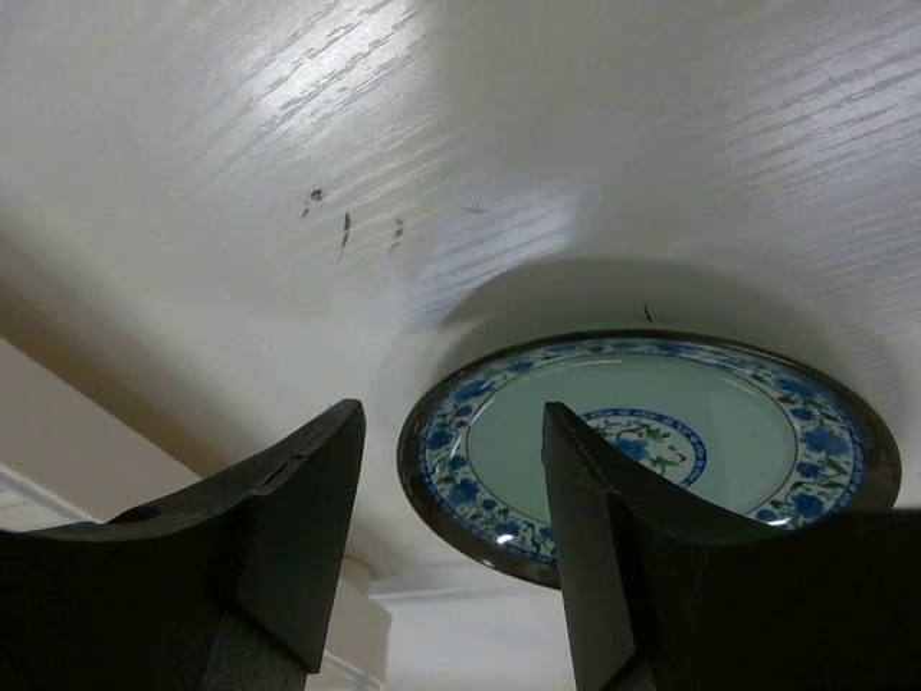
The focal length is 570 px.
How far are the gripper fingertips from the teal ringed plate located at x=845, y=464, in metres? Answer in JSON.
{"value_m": 0.118}
